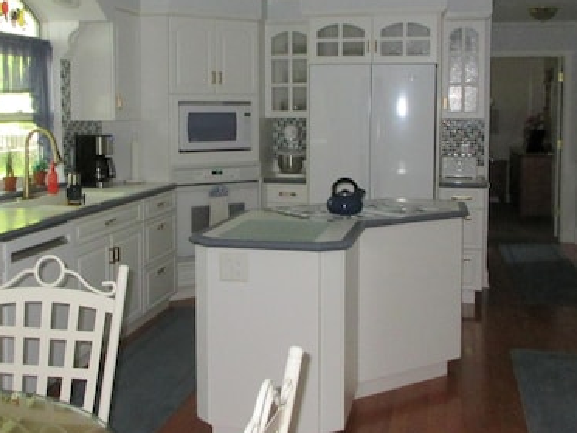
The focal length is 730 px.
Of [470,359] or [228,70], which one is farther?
[228,70]

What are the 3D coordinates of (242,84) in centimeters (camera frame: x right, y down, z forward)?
(-36, -103, 560)

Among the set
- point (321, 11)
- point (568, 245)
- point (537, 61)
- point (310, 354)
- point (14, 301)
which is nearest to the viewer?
point (14, 301)

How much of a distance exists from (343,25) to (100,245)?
249 centimetres

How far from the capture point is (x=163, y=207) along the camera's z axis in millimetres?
5148

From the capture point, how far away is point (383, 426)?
3.45 meters

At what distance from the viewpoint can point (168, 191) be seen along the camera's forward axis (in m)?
5.22

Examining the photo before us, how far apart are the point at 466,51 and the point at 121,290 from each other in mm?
4425

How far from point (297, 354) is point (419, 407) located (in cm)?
253

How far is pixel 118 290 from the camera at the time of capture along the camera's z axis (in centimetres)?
209

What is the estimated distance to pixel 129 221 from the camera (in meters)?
4.64

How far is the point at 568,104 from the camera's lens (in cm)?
752

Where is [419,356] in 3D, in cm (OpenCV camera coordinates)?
(68, 72, 387)

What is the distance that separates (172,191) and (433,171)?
192cm

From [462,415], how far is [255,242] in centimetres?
137

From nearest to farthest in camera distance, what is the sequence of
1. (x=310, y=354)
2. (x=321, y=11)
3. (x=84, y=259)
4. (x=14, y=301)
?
(x=14, y=301), (x=310, y=354), (x=84, y=259), (x=321, y=11)

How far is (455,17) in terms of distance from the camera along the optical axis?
565cm

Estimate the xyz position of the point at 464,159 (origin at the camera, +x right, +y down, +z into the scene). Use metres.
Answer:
(1.45, -0.48, 6.02)

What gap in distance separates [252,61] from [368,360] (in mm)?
2813

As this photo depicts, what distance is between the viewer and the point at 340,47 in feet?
17.7

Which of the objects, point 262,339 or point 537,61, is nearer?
point 262,339

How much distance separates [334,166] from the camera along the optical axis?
216 inches

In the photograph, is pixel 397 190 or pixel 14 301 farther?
pixel 397 190
